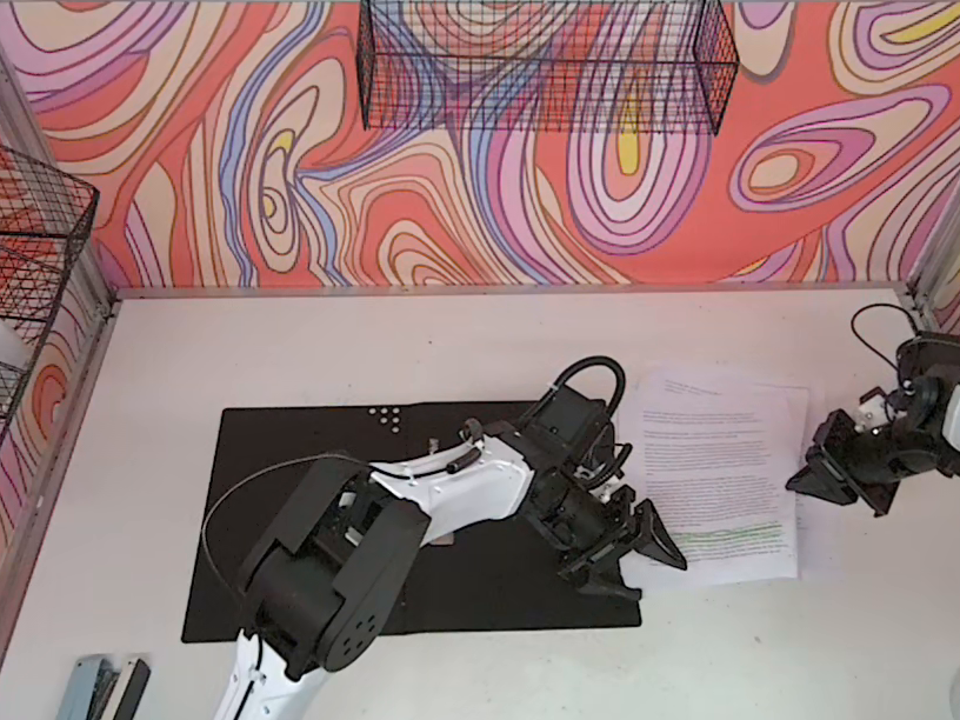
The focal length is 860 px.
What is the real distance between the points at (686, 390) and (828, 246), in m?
0.33
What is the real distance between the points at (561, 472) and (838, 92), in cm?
62.2
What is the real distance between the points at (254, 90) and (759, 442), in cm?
74.5
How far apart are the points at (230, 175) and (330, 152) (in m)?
0.14
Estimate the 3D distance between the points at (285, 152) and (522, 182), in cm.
31.3
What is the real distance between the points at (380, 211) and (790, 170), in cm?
55.1
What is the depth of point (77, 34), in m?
0.98
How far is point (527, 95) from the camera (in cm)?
106.5
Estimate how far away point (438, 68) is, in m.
1.04
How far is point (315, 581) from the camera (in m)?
0.58
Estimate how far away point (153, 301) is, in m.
1.25
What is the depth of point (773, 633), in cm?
91.8
